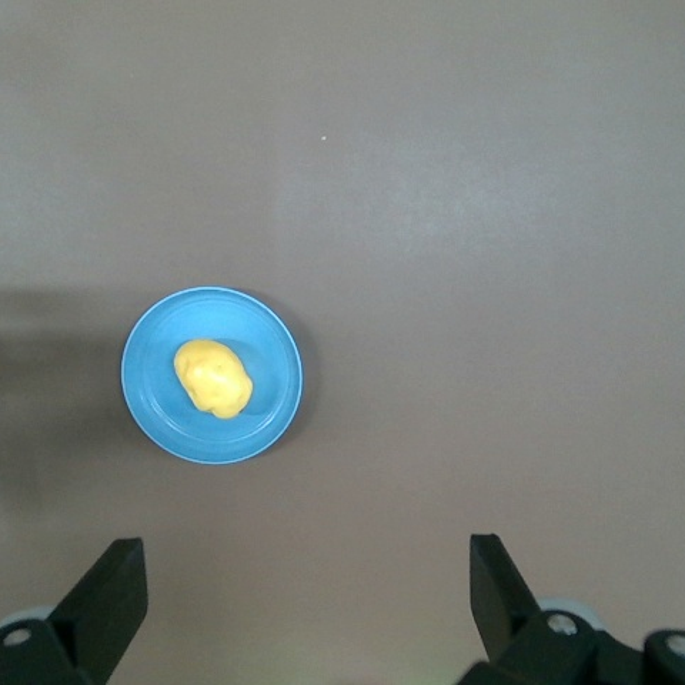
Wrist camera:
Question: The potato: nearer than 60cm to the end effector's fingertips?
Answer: yes

